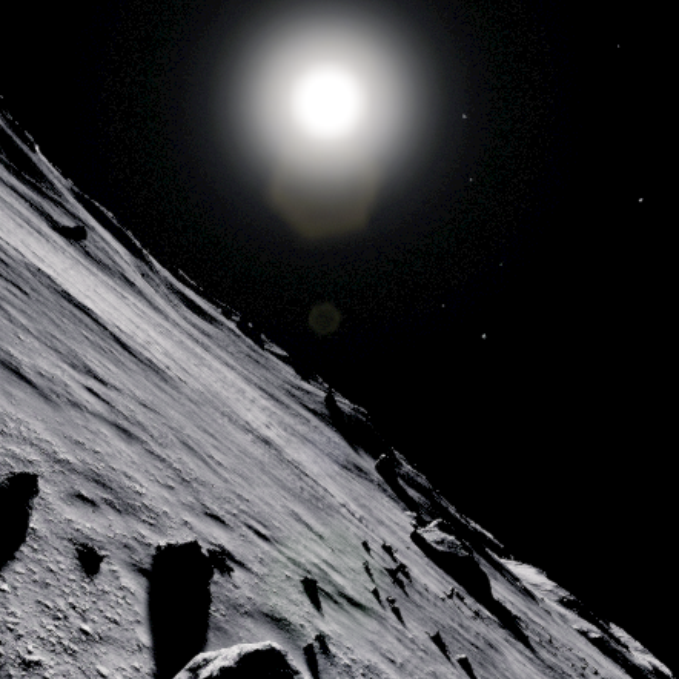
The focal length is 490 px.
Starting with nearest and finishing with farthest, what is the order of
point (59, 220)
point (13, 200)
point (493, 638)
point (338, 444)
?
point (493, 638) < point (13, 200) < point (59, 220) < point (338, 444)

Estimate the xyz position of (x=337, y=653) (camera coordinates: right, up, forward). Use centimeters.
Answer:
(-4, -416, 616)

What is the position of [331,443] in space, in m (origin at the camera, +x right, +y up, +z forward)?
(-1.13, -12.62, 57.60)

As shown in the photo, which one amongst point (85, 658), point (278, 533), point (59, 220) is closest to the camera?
point (85, 658)

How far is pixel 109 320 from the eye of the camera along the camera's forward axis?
59.4 feet

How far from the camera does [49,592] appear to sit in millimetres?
3371

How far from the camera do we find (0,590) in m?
3.05

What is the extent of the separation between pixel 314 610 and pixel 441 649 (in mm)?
5203

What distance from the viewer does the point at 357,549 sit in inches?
537

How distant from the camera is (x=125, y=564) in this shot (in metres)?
4.44

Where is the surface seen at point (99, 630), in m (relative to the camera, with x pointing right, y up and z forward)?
(-1.77, -2.15, 3.39)

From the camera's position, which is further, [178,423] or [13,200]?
[13,200]

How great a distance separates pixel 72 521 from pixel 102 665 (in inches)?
66.7

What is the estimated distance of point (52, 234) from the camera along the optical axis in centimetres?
3700

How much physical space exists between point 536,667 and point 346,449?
4236 cm

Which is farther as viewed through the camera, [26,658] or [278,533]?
[278,533]

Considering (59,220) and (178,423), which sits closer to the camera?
(178,423)

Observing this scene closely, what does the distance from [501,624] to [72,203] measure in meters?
71.4

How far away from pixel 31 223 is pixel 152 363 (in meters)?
19.5

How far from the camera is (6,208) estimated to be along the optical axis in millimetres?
26726

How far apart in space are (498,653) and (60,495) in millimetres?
16101

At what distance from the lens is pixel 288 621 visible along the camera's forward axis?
5.95m

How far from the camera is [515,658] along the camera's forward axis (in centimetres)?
1785
